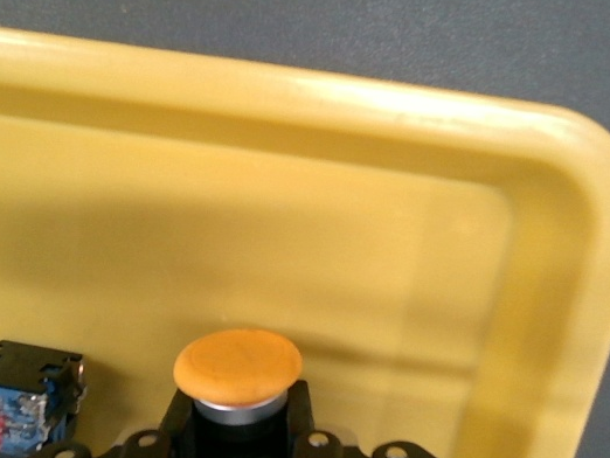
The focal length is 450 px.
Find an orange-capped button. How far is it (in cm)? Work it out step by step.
Position in the image: (238, 374)
Endpoints: (173, 369), (302, 369)
Size in the image = 302 - 173 = 129 px
True size ≈ 3.9 cm
Depth = focal length * true size / size in the image = 450 * 3.9 / 129 = 13.6 cm
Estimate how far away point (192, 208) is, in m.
0.158
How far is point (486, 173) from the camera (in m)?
0.145
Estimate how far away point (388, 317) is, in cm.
16.4
